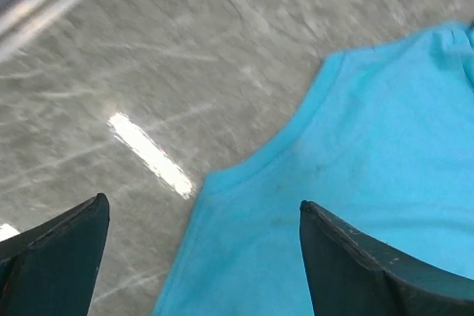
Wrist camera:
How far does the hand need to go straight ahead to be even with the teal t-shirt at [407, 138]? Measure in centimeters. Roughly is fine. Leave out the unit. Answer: 16
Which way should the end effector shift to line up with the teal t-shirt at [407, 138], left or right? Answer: right
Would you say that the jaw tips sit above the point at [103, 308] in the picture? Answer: yes
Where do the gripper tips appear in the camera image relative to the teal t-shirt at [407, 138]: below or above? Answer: below
